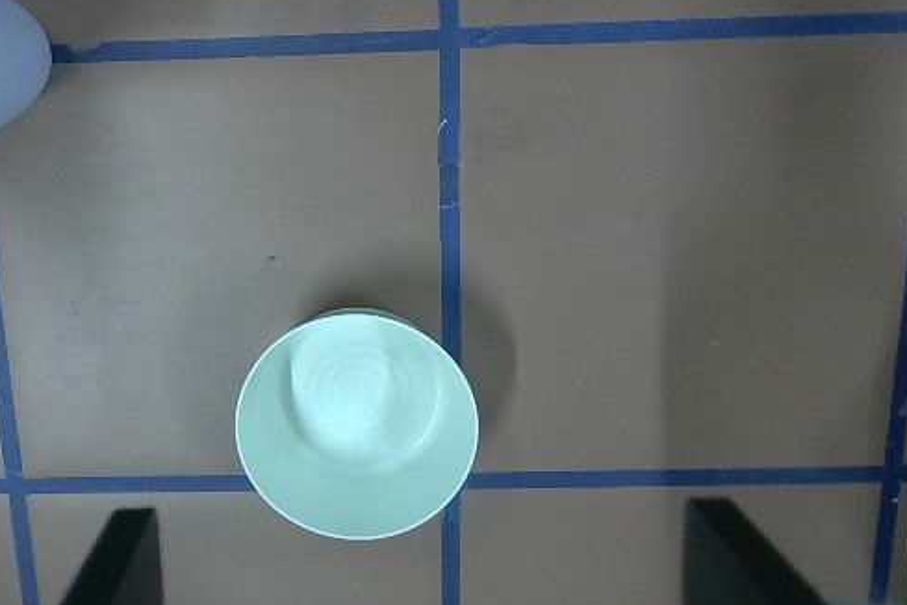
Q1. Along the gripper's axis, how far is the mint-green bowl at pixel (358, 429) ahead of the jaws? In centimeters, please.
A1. Roughly 29.5 cm

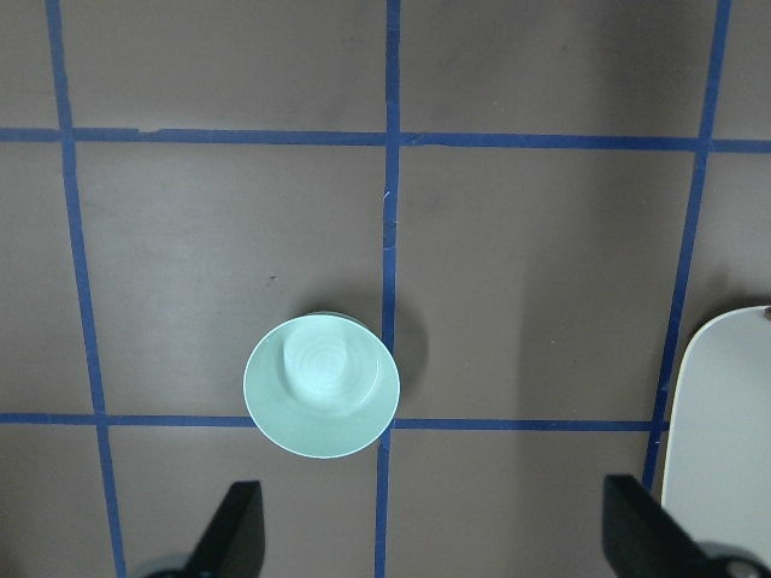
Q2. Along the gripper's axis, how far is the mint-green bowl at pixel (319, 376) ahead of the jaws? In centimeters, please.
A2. Roughly 30.2 cm

